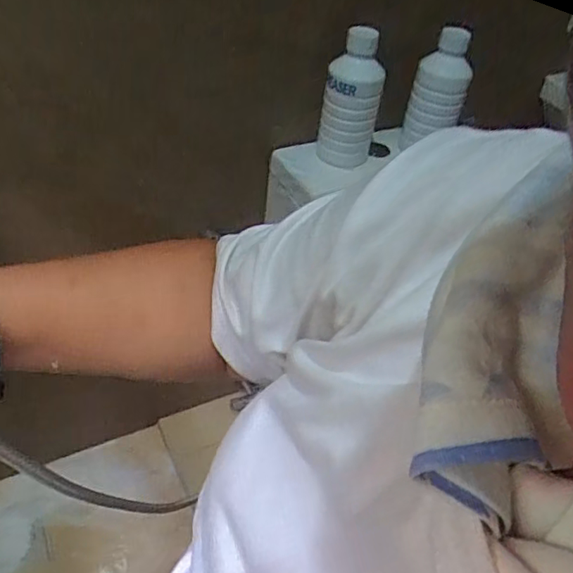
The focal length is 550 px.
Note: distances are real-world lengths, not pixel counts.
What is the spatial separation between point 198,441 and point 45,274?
1.075 metres

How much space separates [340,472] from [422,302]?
0.080m

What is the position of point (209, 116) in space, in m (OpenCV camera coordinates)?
(-0.107, -0.235, 0.758)

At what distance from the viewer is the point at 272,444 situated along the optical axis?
27.0 cm

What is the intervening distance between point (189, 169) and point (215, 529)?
2.283ft

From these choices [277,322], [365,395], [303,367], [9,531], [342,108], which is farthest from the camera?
[9,531]

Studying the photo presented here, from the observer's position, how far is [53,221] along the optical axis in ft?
3.158

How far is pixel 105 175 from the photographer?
870mm

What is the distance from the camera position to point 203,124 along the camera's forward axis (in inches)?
30.38

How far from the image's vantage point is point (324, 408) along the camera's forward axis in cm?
25.0

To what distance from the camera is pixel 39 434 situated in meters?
1.274

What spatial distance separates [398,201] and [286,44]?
534 millimetres

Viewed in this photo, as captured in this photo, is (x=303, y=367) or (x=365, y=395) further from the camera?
(x=303, y=367)

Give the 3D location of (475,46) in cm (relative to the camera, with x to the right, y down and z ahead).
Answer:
(30.5, -38.6, 88.4)

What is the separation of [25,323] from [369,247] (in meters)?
0.209

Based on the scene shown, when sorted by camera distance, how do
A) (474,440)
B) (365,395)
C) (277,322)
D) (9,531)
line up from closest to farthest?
(474,440) → (365,395) → (277,322) → (9,531)

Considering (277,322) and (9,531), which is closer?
(277,322)

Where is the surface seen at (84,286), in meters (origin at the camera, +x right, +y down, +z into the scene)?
(-0.127, 0.000, 0.345)

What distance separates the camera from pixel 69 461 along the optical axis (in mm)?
1299

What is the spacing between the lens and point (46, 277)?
0.339 meters

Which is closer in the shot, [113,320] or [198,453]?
[113,320]

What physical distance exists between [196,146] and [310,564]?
694mm

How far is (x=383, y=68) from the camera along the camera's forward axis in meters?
0.868
